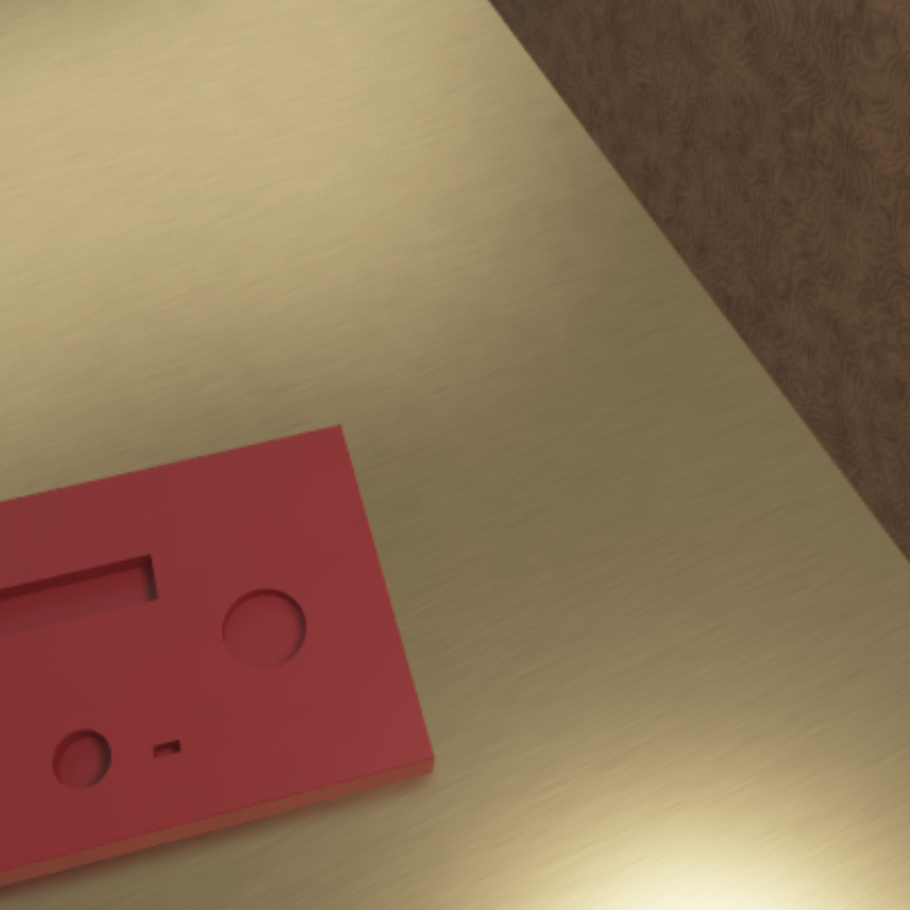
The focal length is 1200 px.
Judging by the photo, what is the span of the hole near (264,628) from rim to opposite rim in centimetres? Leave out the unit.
2.9
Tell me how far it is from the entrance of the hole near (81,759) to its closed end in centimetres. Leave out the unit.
1.0
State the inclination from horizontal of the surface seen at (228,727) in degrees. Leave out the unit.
0
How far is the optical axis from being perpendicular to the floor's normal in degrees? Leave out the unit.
62
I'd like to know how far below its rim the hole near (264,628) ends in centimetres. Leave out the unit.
0.7
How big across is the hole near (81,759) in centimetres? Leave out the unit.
2.0
